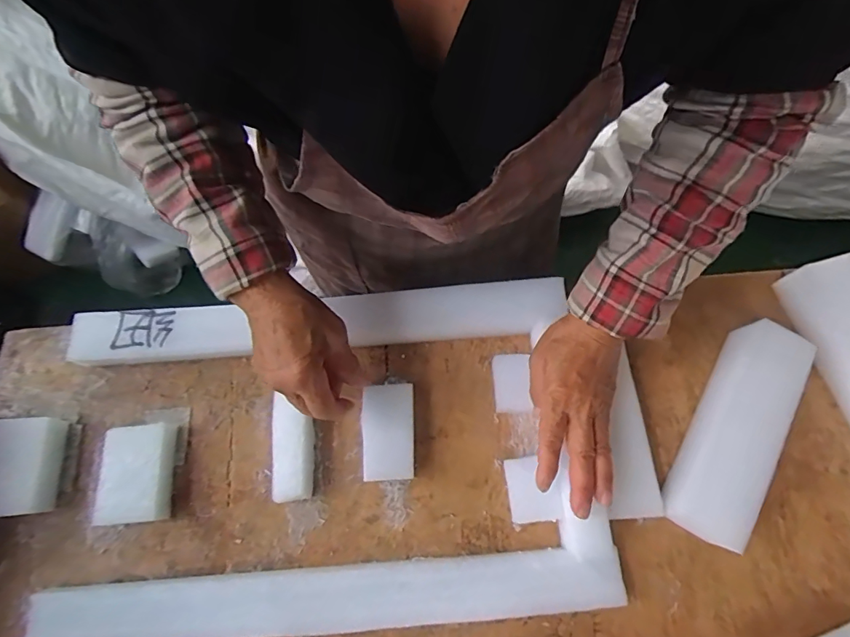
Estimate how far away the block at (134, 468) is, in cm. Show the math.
Edge pixels: (136, 425), (136, 523)
True size ~ 8.8 cm
Size in the image = 523 - 425 = 98 px
Focal length ~ 460 px
Distance = focal length * true size / size in the image = 460 * 8.8 / 98 = 41.3 cm
